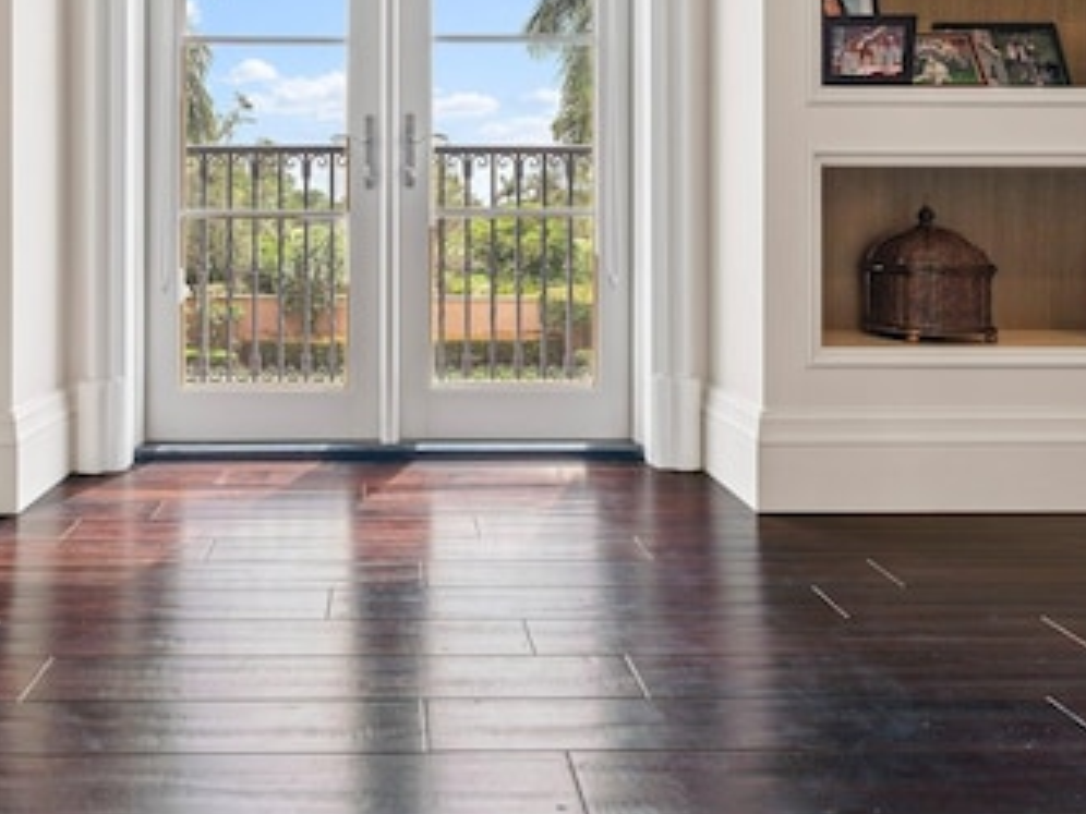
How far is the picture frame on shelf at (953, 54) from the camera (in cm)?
314.1
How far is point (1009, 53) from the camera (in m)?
3.195
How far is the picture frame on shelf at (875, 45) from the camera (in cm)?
292.6
